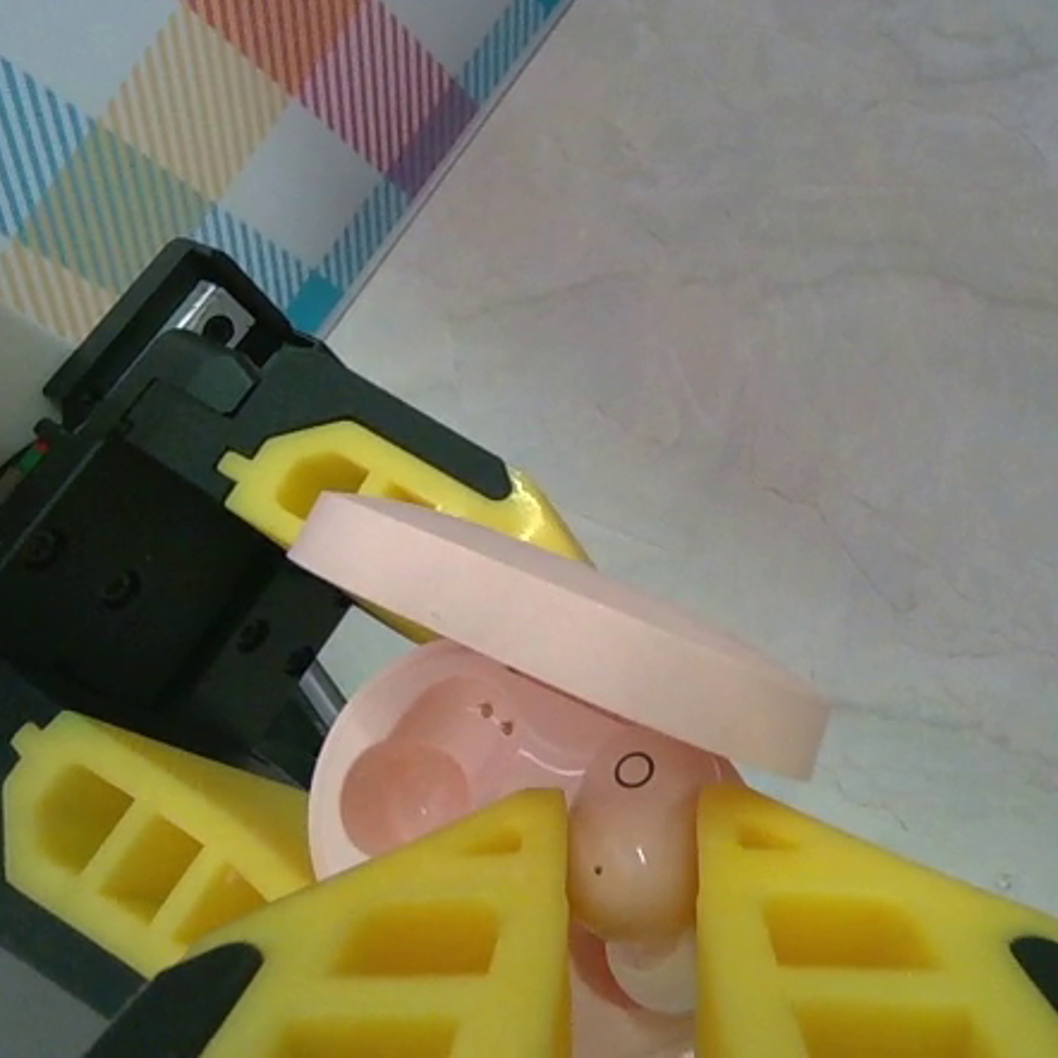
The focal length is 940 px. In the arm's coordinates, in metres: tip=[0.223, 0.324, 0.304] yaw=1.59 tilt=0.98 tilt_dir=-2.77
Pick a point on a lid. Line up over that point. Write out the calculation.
Lid: pixel (618, 649)
Spot straight below the gripper: (631, 841)
Gap right in the image: about 0.010 m
Gap up in the image: about 0.014 m
Image right, in the arm's axes = (cos(yaw), sin(yaw)) = (cos(1.59), sin(1.59)) = (-0.019, 1.000)
Image up, in the arm's axes = (-sin(yaw), cos(yaw)) = (-1.000, -0.019)
Move = gap right * image right + gap up * image up = 0.010 * (-0.019, 1.000) + 0.014 * (-1.000, -0.019) = (-0.014, 0.010) m
New position = tip + move = (0.223, 0.324) + (-0.014, 0.010) = (0.209, 0.334) m
Length of the move = sqrt((-0.014)^2 + 0.010^2) = 0.017 m
Lined up before the move (within 0.02 m)? 0.017 < 0.02, so yes
